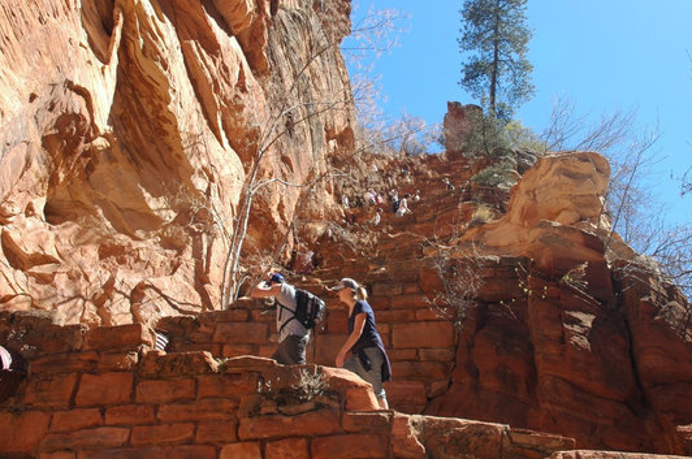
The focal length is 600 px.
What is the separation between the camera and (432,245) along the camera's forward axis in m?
10.9

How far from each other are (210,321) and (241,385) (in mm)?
2800

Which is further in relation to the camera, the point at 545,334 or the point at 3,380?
the point at 545,334

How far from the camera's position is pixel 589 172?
10225 mm

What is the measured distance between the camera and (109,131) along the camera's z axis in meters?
9.05

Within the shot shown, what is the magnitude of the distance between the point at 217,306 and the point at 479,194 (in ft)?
32.1

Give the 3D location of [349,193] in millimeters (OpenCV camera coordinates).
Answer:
(117, -1148, 18746)

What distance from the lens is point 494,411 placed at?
20.3 feet

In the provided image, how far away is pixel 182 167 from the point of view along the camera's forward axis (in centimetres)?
1054

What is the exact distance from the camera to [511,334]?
6858mm

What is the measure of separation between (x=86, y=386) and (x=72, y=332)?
54 cm

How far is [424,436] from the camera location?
4510 mm

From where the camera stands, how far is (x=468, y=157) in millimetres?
22949

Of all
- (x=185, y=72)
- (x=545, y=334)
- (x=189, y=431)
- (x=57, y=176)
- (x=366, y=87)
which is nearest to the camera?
(x=189, y=431)

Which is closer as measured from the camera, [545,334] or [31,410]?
[31,410]

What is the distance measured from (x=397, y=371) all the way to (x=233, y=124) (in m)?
7.16

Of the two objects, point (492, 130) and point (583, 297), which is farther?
point (492, 130)

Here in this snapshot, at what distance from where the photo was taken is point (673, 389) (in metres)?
6.07

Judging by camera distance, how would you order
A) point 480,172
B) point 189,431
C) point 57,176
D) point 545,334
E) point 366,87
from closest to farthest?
1. point 189,431
2. point 545,334
3. point 57,176
4. point 366,87
5. point 480,172

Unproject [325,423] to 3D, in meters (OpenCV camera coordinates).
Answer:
(-0.15, 1.46, 4.58)

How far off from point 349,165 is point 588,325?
38.1 ft

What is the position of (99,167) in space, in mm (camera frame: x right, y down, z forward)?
(-3668, -939, 9135)

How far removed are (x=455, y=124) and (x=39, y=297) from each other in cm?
2034
